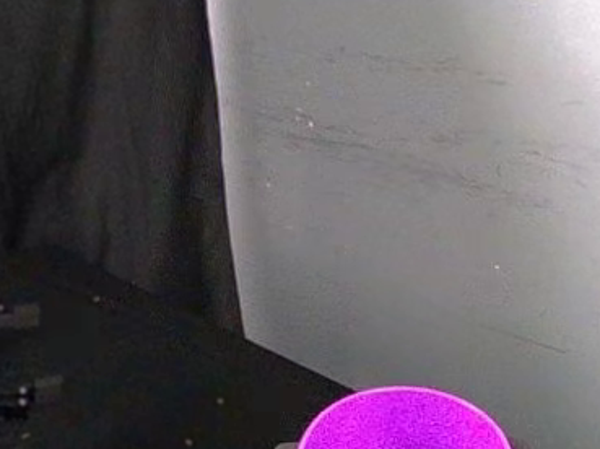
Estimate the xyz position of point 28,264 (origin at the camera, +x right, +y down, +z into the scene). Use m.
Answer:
(-0.371, 0.055, 0.912)

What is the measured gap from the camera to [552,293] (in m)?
0.78

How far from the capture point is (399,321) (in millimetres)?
954

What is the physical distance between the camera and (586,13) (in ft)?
2.19

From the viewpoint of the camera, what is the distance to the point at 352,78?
0.90 m

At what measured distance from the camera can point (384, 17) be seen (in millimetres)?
837

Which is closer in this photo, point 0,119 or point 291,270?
point 0,119

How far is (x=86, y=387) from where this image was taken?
0.64 meters

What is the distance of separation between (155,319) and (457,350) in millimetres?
420

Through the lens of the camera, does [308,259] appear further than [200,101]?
Yes

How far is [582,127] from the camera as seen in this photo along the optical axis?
2.301ft

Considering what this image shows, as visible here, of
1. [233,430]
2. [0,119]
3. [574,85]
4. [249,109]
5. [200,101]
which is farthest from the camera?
[249,109]

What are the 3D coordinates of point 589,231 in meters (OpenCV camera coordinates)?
(0.341, 0.009, 0.726)

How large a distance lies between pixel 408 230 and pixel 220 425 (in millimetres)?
424

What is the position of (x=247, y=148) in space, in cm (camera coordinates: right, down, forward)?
(-8.3, -12.4, 106.9)

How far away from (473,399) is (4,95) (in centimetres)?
77.1

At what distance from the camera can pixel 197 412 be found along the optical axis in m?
0.60

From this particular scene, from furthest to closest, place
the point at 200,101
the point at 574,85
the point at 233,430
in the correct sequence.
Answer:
the point at 200,101 → the point at 574,85 → the point at 233,430

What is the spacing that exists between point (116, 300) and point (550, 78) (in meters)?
0.58

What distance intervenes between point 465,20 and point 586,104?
0.18m

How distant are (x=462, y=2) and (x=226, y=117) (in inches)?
18.16

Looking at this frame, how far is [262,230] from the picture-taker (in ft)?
3.60

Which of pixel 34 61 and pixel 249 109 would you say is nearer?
pixel 34 61
